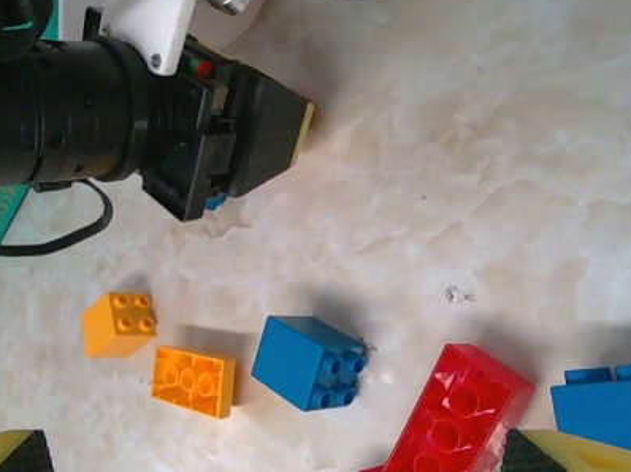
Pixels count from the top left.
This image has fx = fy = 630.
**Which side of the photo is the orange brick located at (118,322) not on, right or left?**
right

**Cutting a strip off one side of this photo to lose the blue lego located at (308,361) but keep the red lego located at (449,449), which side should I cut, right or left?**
left

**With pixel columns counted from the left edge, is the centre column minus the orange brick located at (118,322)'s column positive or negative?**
positive

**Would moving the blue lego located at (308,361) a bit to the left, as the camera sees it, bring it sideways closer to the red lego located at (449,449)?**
no

